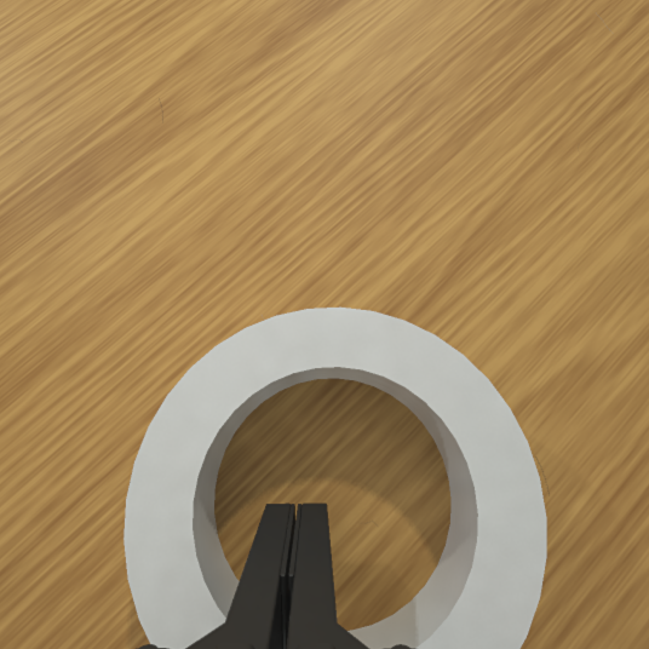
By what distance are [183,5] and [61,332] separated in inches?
5.96

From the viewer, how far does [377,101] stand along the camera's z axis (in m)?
0.18

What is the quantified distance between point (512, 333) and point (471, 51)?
123 mm

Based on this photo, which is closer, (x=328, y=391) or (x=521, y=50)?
(x=328, y=391)

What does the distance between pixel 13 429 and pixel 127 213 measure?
0.09 m

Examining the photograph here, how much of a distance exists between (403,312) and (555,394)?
58 mm

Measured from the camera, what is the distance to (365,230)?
16.1 cm

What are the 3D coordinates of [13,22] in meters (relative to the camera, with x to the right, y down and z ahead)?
(-0.135, -0.131, 0.185)

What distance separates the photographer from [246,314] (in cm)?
15.2

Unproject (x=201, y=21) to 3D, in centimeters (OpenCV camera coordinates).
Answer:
(-5.3, -13.2, 18.6)

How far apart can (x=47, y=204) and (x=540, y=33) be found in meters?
0.21

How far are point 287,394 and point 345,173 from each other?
88mm

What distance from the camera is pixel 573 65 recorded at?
0.18 m

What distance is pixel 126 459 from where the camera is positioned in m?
0.14

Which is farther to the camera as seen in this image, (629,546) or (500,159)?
(500,159)

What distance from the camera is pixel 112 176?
16.6 cm

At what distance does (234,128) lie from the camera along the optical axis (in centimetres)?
17.2

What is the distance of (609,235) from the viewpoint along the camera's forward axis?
161 millimetres

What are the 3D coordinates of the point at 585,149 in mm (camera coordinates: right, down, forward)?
(103, -69, 171)

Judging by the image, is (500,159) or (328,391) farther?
(500,159)

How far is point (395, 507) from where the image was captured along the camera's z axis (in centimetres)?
13.6
